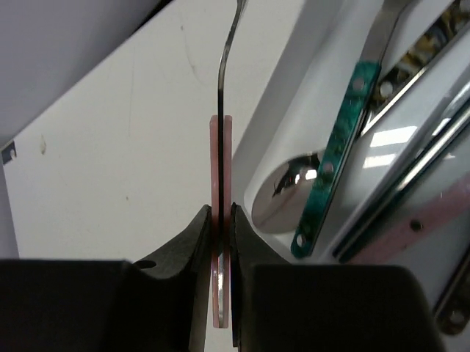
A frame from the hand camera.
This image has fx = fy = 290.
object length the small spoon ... 2.2 in.
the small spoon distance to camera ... 7.3 in.
